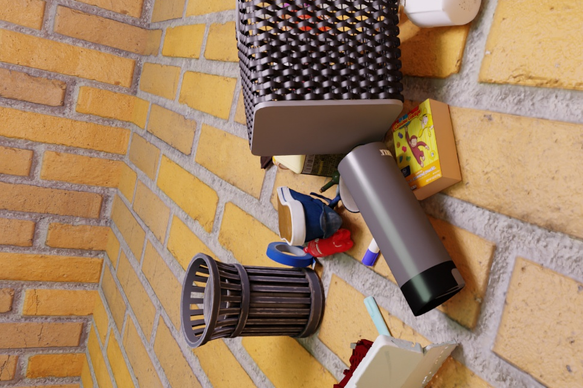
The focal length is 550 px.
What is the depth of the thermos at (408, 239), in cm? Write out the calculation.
Opposite edges: (351, 150), (439, 305)
Real size across the view ≈ 25.4 cm
Size in the image = √((439 − 351)² + (305 − 150)²) = 178 px
Distance = focal length × real size / size in the image = 550 × 25.4 / 178 = 78.5 cm
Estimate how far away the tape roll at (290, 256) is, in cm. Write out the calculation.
Opposite edges: (267, 248), (315, 262)
Real size across the view ≈ 9.8 cm
Size in the image = √((315 − 267)² + (262 − 248)²) = 50 px
Distance = focal length × real size / size in the image = 550 × 9.8 / 50 = 107.8 cm
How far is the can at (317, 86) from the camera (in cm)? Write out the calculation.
Opposite edges: (294, 90), (346, 90)
Real size across the view ≈ 10.6 cm
Size in the image = 346 − 294 = 52 px
Distance = focal length × real size / size in the image = 550 × 10.6 / 52 = 112.1 cm
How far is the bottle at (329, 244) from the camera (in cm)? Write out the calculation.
Opposite edges: (305, 252), (350, 232)
Real size across the view ≈ 9.3 cm
Size in the image = √((350 − 305)² + (252 − 232)²) = 49 px
Distance = focal length × real size / size in the image = 550 × 9.3 / 49 = 104.4 cm
